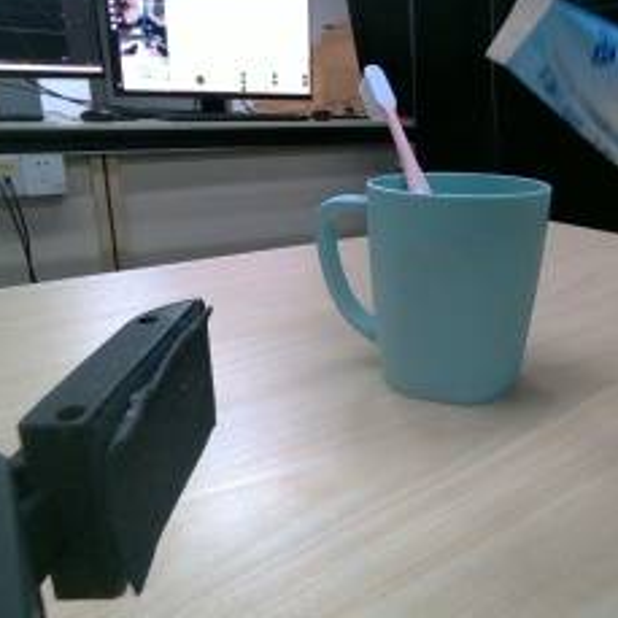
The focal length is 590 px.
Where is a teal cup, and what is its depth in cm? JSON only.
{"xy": [457, 236], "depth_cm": 24.7}
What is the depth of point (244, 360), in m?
0.329
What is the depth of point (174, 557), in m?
0.185
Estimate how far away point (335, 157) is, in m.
1.721
